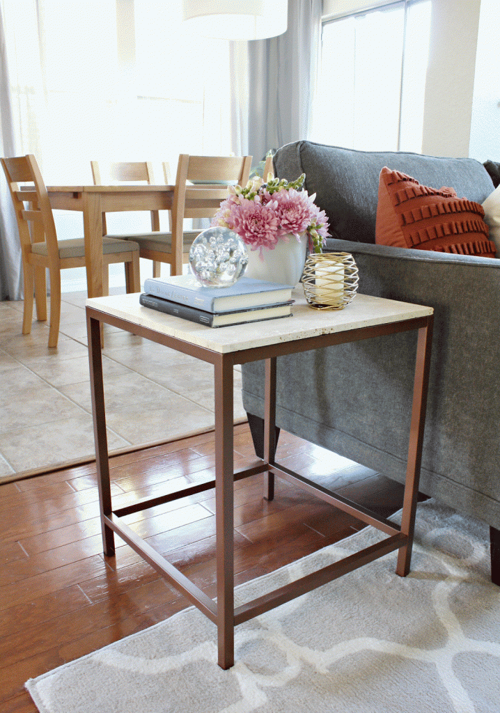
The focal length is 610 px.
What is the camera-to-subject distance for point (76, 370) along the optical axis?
101 inches

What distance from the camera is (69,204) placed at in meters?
2.76

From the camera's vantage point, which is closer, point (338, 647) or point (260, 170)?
point (338, 647)

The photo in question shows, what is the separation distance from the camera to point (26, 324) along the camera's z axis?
10.2 ft

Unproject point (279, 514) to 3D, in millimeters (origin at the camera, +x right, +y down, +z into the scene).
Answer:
(71, 378, 1445)

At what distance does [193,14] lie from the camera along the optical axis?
2.84 meters

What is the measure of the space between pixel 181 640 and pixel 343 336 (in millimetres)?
585

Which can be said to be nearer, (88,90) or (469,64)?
(469,64)

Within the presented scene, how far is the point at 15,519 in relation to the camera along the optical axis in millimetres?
1434

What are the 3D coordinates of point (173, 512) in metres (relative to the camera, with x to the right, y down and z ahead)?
(-0.19, 0.38, 1.47)

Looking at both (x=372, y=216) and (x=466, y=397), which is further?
(x=372, y=216)

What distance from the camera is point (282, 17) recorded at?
2963 mm

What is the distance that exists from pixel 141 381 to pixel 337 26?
3448 mm

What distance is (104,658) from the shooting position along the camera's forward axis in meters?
1.00

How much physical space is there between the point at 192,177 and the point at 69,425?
4.78 feet

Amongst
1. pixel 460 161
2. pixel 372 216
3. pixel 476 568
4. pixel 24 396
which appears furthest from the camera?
pixel 24 396

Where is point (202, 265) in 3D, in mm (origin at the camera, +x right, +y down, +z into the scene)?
(-77, -149, 994)

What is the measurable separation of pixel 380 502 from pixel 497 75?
10.1 feet

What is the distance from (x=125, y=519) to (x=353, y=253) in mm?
821

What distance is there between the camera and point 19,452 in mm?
1780

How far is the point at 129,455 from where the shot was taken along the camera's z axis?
5.81ft

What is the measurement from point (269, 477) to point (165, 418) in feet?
2.07

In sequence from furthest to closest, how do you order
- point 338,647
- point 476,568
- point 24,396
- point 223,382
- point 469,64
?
point 469,64 > point 24,396 > point 476,568 > point 338,647 > point 223,382
